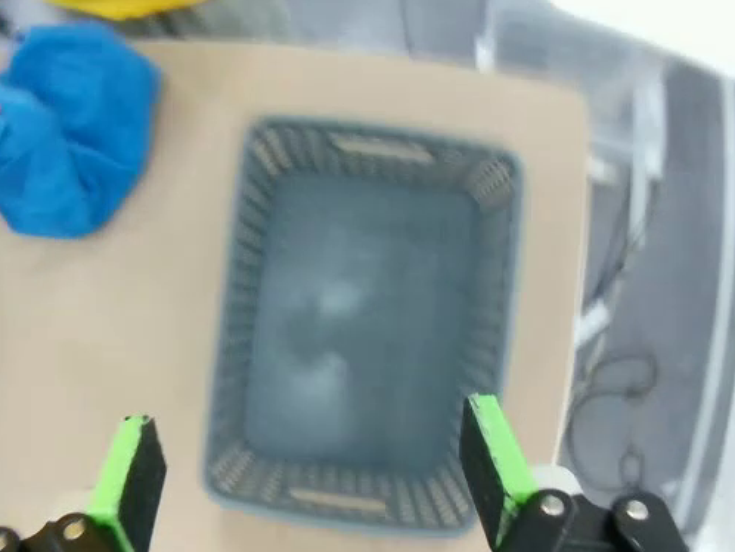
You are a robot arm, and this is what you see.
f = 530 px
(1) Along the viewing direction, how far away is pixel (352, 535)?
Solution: About 507 millimeters
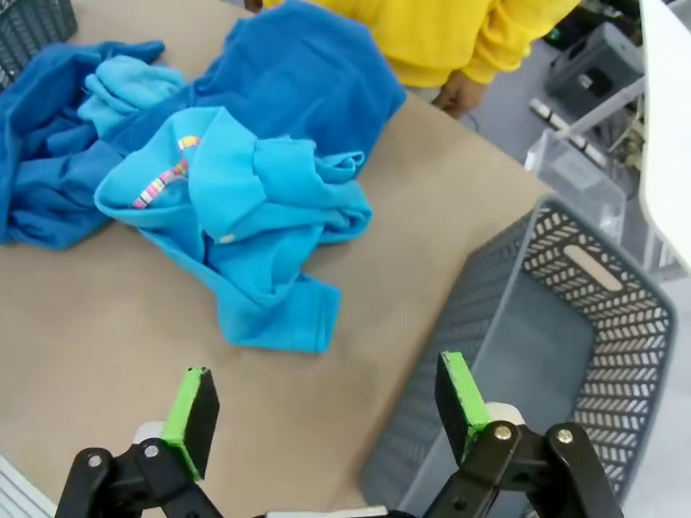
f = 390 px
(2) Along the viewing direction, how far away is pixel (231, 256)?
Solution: About 287 millimeters
